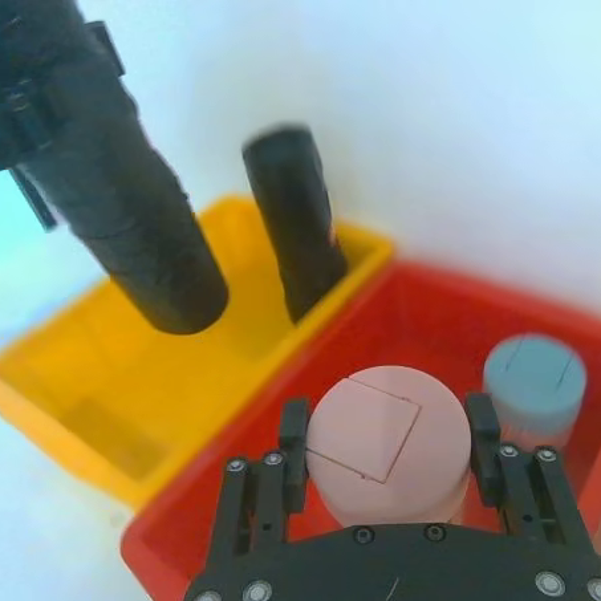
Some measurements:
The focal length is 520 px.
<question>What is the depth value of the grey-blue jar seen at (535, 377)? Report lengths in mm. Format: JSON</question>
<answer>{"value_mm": 259}</answer>
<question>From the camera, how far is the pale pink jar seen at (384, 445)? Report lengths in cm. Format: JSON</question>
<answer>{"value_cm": 14.2}</answer>
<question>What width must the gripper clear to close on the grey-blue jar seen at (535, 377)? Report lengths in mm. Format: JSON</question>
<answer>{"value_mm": 51}</answer>
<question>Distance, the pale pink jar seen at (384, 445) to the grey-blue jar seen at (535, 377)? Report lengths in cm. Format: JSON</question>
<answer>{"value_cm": 14.1}</answer>
